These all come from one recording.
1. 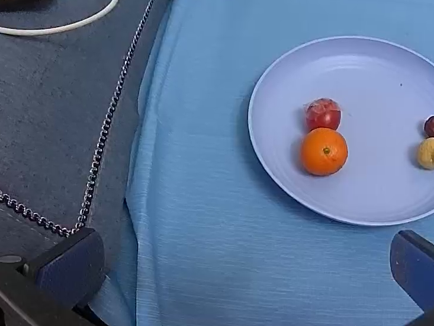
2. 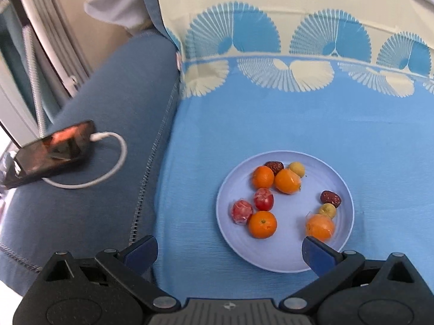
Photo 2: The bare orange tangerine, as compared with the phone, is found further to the right in the image.
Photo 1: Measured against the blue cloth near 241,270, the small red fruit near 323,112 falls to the right in the image.
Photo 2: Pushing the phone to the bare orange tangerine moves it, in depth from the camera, farther
